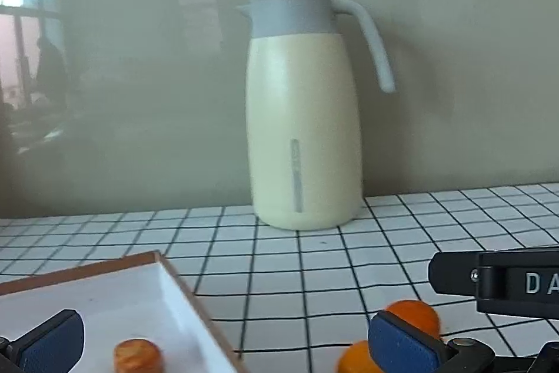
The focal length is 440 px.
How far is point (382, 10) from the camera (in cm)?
52.4
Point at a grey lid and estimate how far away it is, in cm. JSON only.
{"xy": [291, 13], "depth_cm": 42.3}
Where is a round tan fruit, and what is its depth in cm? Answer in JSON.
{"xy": [139, 363], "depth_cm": 25.3}
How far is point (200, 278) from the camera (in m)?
0.41
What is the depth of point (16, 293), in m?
0.32
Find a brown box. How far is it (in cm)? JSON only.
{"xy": [203, 323], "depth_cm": 25.8}
